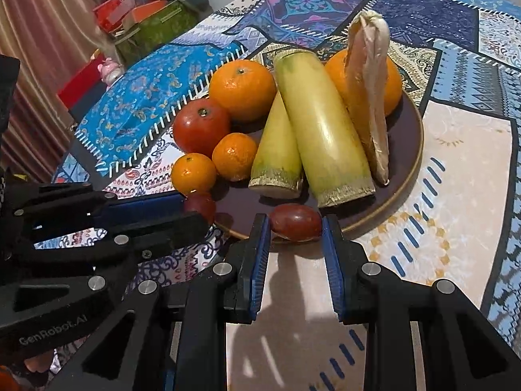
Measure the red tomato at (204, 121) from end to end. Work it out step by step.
Physical size ≈ 4.7 cm
Opposite edges: (182, 151), (218, 103)
Size in the image = √((218 − 182)² + (151 − 103)²) = 60 px
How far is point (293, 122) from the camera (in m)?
0.159
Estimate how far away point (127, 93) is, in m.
0.301
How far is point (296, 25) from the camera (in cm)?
36.0
